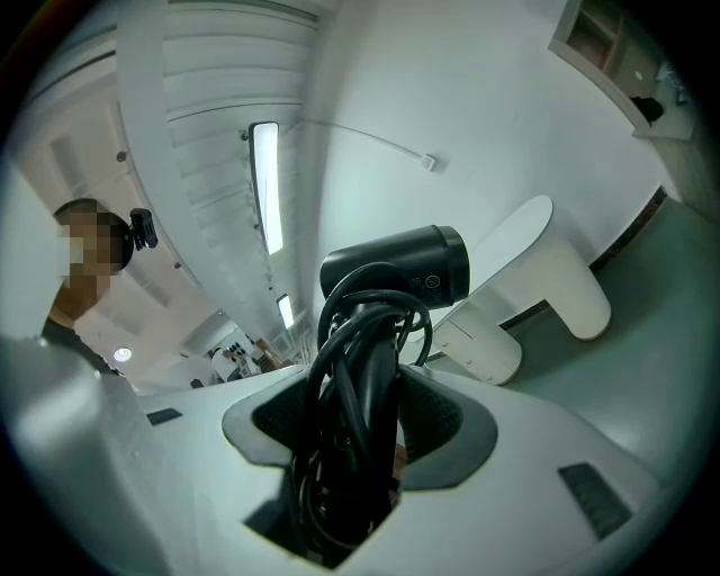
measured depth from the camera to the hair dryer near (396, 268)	0.12 m
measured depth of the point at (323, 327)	0.11 m
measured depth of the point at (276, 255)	2.22 m
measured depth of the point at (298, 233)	2.28 m
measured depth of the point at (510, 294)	1.04 m
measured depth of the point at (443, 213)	1.06 m
